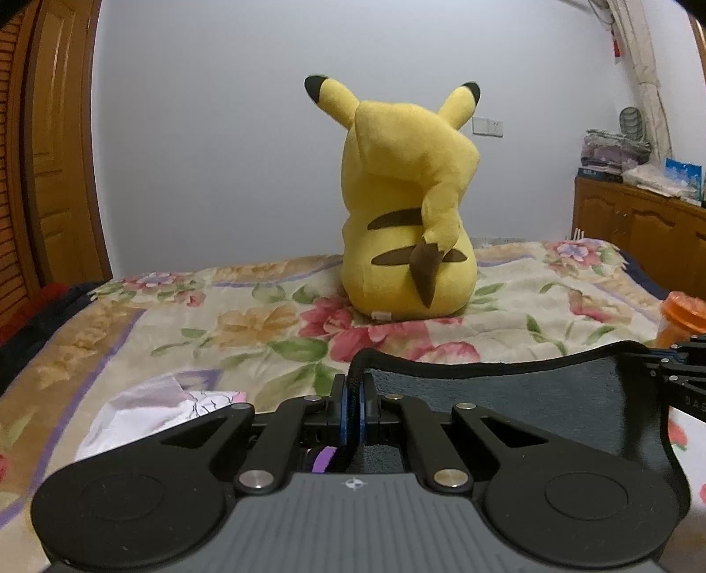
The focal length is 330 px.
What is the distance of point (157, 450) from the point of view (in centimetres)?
6.1

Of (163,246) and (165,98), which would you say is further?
(163,246)

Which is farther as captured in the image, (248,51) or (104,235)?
(104,235)

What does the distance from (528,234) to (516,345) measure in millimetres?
1437

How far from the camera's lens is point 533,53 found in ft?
4.06

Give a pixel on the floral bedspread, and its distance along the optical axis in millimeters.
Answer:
(246, 318), 566 millimeters

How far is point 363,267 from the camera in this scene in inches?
20.49

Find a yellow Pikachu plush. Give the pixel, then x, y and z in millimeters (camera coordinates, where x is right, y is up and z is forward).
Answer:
(410, 212), at (88, 115, 495)

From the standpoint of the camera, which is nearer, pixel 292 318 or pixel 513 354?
pixel 513 354

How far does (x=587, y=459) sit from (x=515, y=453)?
0.061 feet

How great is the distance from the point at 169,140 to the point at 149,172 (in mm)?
188

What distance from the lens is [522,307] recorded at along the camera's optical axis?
1.801 feet

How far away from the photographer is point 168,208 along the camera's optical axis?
140.8 cm

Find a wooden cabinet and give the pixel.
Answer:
(640, 234)

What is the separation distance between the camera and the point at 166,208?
140.9 cm

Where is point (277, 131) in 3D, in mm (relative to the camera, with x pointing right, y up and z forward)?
(-338, 701, 1345)

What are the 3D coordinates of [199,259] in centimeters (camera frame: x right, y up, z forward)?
(-76.8, 14.2, 152.2)

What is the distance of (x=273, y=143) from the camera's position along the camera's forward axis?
136.1cm

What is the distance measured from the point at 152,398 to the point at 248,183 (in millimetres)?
1371

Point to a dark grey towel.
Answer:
(520, 402)

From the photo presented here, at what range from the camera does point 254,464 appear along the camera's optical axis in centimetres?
6.1
